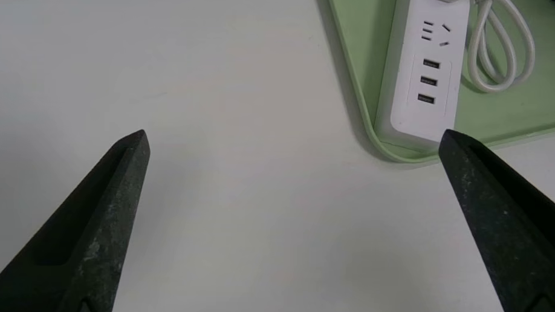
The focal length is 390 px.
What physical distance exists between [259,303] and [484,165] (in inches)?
8.23

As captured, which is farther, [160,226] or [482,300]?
[482,300]

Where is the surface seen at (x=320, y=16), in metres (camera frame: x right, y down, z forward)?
(0.035, -0.116, 0.324)

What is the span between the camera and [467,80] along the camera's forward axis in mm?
328

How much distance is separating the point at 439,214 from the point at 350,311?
101mm

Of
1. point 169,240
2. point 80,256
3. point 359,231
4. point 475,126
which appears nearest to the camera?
point 80,256

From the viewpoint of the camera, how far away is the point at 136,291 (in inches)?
10.44

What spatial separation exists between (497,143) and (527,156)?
3.4cm

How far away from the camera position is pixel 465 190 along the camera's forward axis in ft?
0.371

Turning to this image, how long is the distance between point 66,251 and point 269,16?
279 mm

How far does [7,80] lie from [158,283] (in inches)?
7.39

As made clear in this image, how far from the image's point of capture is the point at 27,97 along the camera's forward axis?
10.97 inches

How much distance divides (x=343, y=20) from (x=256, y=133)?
0.396 feet

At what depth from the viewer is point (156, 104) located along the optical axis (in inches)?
11.47

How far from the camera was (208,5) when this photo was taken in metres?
0.313

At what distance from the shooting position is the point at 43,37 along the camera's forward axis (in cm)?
28.9

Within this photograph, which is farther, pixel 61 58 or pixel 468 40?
pixel 468 40

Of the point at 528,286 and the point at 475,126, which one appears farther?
the point at 475,126

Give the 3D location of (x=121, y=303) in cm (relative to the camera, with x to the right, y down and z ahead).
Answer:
(-10.7, 10.1, 26.3)

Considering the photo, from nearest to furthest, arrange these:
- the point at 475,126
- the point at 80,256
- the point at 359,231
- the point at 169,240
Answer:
1. the point at 80,256
2. the point at 169,240
3. the point at 359,231
4. the point at 475,126

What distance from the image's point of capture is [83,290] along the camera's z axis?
0.074 m

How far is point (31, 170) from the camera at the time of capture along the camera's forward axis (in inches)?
10.61

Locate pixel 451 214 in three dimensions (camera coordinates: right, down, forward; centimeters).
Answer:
(13.4, 4.5, 30.8)
